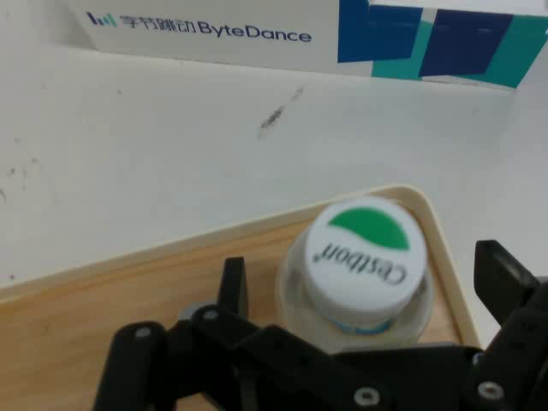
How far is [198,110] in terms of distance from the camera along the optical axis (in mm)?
370

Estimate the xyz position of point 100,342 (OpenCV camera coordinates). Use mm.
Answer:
(-107, 85, 320)

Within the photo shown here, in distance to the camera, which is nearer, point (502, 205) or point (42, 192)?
point (502, 205)

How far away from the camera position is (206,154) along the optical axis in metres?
0.359

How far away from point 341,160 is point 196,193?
0.100m

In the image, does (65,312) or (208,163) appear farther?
(208,163)

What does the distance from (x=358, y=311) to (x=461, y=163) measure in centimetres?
23.9

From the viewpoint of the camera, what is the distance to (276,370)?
4.16 inches

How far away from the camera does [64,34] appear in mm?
401

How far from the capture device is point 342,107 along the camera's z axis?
36.0 cm

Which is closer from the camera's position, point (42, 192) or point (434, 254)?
point (434, 254)

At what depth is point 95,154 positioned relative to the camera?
36.7 centimetres

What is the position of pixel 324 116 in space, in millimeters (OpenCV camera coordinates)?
(34, -61, 359)

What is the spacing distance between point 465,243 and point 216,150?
0.573 feet

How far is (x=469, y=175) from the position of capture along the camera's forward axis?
33.7cm

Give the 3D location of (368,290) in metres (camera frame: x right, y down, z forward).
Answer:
(0.024, 0.022, 0.131)

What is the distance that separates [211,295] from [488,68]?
0.228 meters

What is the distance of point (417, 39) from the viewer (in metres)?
0.319

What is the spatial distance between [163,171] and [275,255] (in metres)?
0.100

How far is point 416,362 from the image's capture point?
0.369 ft

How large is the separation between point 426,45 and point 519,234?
13.0 cm
